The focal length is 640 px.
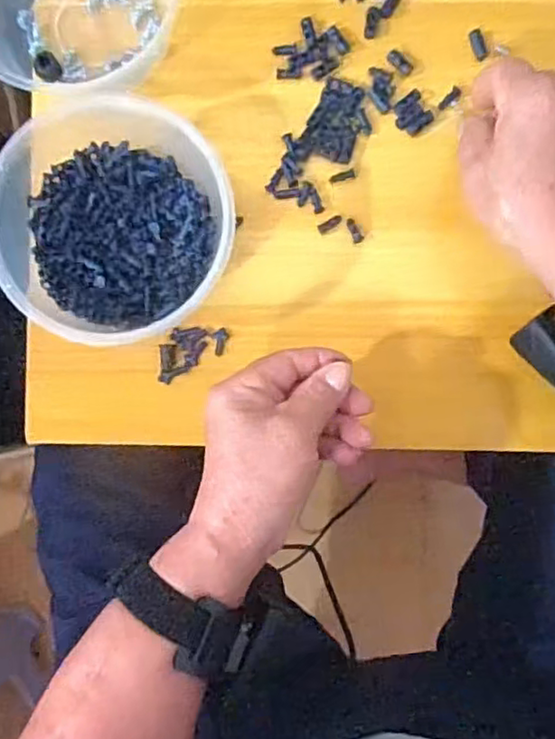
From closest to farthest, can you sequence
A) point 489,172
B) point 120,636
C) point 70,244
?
point 120,636 < point 489,172 < point 70,244

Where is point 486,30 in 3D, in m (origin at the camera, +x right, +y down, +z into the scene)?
(0.134, -0.217, 0.430)

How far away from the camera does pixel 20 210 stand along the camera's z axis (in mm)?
401

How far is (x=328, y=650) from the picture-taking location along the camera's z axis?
45.0 cm

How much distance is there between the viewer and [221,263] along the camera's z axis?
37.5 centimetres

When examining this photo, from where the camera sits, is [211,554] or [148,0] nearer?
[211,554]

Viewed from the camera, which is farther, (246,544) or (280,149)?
(280,149)

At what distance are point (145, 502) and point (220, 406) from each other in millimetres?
125

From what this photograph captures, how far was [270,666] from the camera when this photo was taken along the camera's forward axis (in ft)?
1.396

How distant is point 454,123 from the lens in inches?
16.66

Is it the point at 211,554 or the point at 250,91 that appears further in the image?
the point at 250,91

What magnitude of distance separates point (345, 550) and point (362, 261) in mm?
560

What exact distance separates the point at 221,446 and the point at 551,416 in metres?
0.209

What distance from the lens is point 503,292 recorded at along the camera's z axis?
15.81 inches

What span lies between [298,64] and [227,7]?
62 millimetres

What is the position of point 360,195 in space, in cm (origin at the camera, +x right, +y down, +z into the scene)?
(5.4, -11.2, 42.6)

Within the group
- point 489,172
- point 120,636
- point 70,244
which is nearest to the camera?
point 120,636

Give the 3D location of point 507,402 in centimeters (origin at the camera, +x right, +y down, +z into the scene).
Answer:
(14.7, 2.2, 40.8)

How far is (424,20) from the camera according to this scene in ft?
1.417

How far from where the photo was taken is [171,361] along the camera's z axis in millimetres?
424

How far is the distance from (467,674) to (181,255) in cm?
34.4

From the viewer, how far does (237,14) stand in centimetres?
44.0

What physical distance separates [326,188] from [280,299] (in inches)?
3.05
